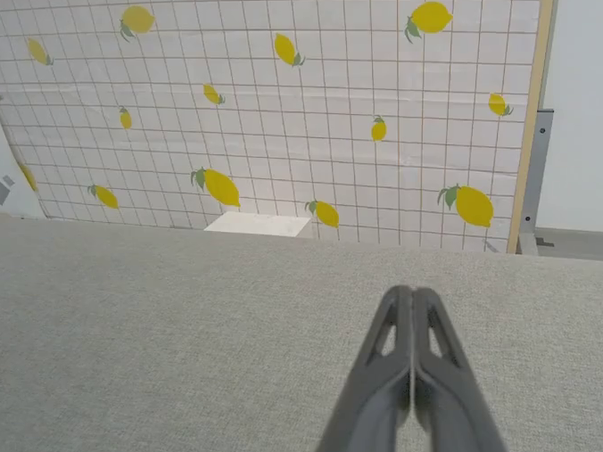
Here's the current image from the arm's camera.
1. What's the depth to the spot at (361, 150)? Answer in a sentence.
Along the camera's viewing axis, the spot at (361, 150) is 0.934m out.
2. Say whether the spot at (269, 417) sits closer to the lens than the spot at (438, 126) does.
yes
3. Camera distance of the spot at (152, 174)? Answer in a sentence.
Judging by eye, the spot at (152, 174) is 1.174m from the camera.
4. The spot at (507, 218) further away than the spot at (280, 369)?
yes
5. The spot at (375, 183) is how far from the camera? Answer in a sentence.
The distance from the camera to the spot at (375, 183) is 0.956m.
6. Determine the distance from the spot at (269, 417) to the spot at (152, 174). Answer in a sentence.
The straight-line distance between the spot at (269, 417) and the spot at (152, 174) is 0.988m.
